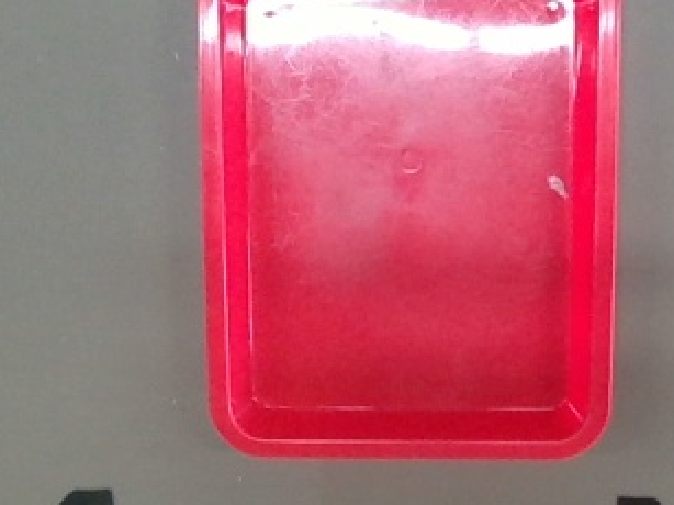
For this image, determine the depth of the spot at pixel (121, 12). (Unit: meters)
0.577 m.
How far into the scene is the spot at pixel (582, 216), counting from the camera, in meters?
0.550 m.
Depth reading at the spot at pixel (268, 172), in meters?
0.581 m.
